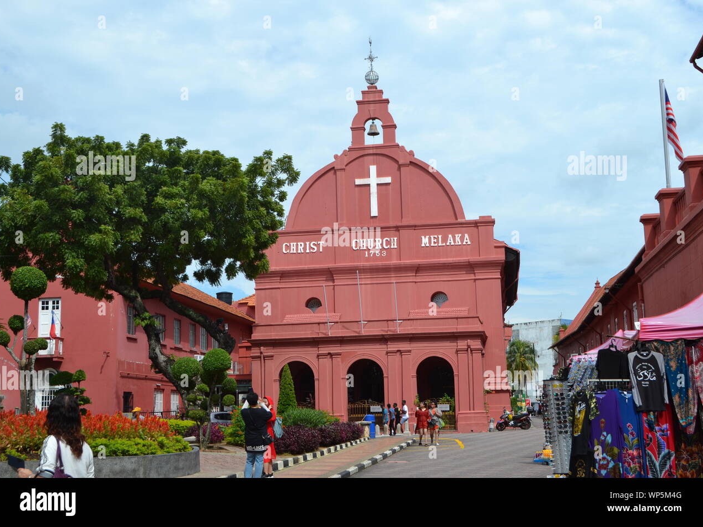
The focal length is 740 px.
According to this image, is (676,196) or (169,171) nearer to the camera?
(676,196)

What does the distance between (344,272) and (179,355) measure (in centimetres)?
928

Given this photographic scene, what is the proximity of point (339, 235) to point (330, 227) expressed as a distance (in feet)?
2.06

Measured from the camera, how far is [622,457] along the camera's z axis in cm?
1019

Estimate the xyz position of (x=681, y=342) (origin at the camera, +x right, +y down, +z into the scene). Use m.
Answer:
(4.43, 1.05, 9.97)

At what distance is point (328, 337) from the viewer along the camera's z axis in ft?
115

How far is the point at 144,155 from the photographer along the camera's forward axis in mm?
23602

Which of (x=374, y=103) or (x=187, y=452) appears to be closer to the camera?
(x=187, y=452)

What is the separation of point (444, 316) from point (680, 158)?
1708 centimetres

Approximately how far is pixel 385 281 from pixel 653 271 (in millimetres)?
19301

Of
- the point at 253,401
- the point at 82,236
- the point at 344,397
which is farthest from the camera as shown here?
the point at 344,397

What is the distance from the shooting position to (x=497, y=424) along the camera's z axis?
34.6 meters

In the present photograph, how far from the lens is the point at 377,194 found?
39345mm

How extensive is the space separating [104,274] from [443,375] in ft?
64.3

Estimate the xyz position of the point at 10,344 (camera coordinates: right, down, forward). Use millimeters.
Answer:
(-13366, 3190, 29142)

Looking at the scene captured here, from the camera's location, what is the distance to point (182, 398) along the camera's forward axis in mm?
21948

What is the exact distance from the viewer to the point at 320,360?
3531 centimetres

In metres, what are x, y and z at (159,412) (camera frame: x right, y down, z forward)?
(-8.76, 6.81, 33.93)

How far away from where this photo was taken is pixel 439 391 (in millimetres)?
37036

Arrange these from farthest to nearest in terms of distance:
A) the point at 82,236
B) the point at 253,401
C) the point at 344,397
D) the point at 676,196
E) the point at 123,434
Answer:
1. the point at 344,397
2. the point at 82,236
3. the point at 676,196
4. the point at 123,434
5. the point at 253,401

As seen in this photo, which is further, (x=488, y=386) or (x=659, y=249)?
(x=488, y=386)

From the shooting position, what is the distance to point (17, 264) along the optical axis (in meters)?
23.4

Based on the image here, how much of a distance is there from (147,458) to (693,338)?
918cm
